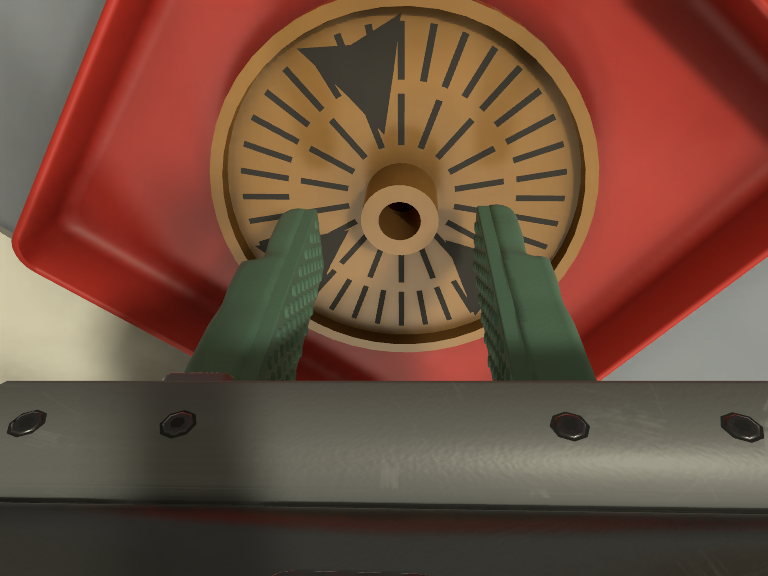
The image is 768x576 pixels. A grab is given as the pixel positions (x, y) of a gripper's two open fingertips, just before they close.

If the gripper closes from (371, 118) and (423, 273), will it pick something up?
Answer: Yes

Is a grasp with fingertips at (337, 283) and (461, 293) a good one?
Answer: No

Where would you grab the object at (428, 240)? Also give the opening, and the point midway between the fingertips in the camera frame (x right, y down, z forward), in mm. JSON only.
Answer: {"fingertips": [[329, 197], [470, 207]], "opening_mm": 47, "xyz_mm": [5, -28, 183]}

